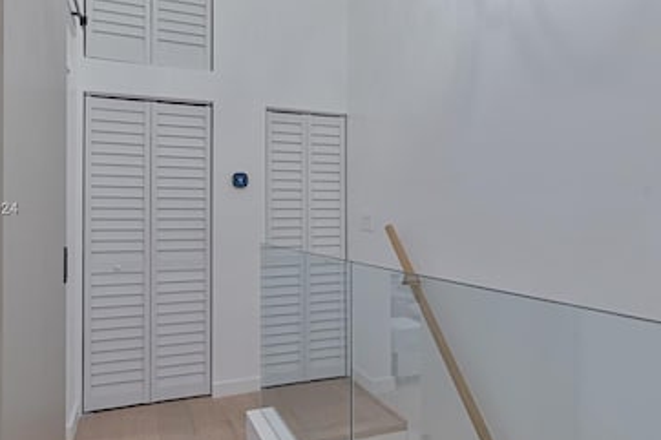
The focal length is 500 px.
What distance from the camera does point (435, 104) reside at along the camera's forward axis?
2732 millimetres

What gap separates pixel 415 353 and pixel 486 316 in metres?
0.37

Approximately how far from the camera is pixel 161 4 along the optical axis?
11.2 ft

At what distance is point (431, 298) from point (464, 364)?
28 centimetres

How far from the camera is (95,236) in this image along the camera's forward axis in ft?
10.6

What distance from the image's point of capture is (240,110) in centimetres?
352

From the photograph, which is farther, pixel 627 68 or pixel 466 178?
pixel 466 178

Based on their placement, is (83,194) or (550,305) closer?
(550,305)

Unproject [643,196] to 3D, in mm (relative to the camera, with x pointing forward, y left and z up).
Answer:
(1595, -1047, 81)

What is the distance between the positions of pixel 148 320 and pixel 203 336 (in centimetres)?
37

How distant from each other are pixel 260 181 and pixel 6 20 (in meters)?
2.46

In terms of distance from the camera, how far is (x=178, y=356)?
11.2 feet

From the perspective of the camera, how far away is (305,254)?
2.35 metres

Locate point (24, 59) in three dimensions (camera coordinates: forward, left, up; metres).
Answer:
(1.29, 0.75, 0.40)

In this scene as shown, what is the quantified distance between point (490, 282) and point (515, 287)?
0.17 m

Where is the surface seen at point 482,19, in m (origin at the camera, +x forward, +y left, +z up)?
(2.35, -0.74, 0.97)

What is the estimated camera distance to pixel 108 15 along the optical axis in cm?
329

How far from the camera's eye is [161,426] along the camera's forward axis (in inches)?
118

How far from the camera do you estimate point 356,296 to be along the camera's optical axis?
6.74 ft

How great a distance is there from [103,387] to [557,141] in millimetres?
2982

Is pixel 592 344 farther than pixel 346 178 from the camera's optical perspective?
No

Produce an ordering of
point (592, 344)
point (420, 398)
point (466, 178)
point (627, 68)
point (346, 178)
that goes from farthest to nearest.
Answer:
point (346, 178) → point (466, 178) → point (420, 398) → point (627, 68) → point (592, 344)

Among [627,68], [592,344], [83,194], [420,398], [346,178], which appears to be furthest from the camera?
[346,178]
